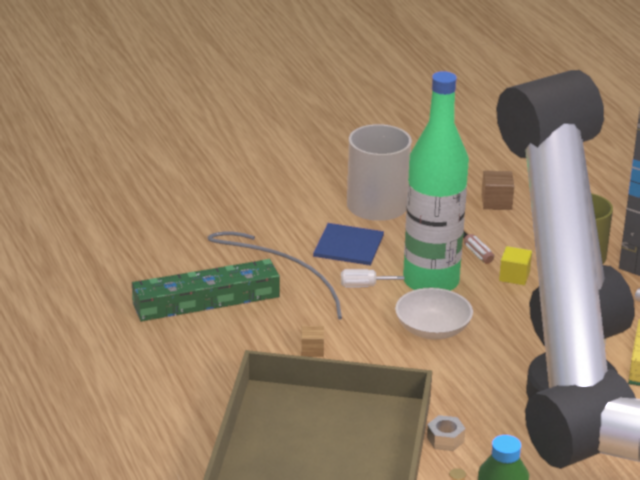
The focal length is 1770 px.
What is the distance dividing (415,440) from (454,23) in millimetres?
1138

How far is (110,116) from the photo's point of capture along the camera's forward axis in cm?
272.5

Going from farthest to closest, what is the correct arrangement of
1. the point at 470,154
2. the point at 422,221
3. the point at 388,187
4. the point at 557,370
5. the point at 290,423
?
the point at 470,154 → the point at 388,187 → the point at 422,221 → the point at 290,423 → the point at 557,370

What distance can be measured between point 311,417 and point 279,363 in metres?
0.082

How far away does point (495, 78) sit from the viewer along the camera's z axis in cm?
285.9

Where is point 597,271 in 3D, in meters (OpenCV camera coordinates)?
(0.321, 0.036, 2.052)

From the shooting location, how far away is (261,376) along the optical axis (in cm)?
215.7

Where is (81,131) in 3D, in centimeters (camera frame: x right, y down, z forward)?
(-36.1, -16.4, 268.4)

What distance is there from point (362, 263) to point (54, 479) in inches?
22.72

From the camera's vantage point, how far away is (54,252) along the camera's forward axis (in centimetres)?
240.0

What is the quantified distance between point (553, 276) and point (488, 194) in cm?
57.5

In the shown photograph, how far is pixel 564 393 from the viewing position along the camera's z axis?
6.146ft

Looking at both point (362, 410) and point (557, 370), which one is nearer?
point (557, 370)

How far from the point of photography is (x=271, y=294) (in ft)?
7.584

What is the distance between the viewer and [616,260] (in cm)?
241.2

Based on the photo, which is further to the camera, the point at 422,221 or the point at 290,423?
the point at 422,221

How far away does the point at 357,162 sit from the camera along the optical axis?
8.040 feet
